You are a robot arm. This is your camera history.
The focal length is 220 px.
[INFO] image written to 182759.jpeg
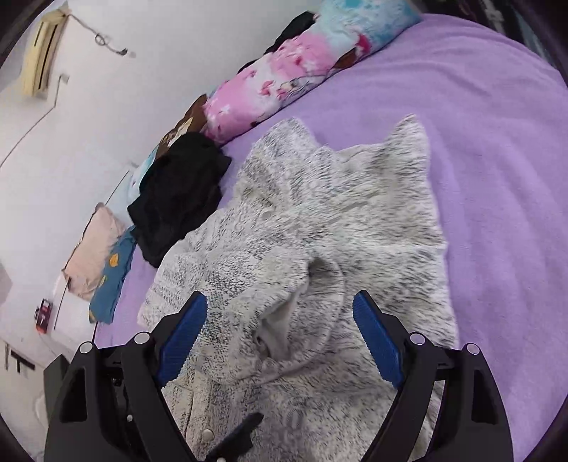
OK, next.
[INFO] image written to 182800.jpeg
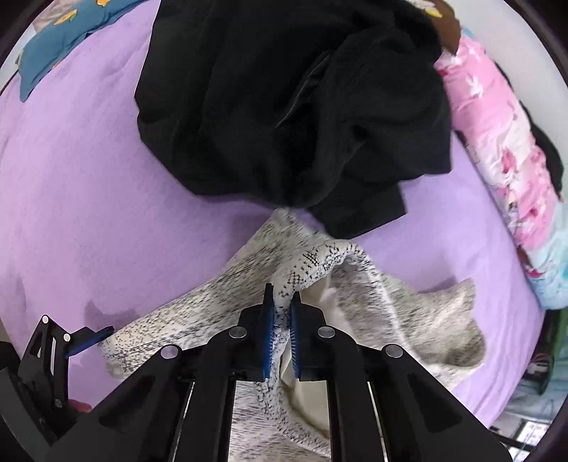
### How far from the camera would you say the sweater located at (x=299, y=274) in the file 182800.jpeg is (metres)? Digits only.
0.137

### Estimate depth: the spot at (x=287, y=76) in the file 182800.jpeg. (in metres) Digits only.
0.121

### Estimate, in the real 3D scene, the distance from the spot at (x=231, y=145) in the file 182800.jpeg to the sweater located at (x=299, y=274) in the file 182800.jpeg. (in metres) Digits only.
0.106

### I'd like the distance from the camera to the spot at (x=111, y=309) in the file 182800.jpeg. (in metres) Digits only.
0.174

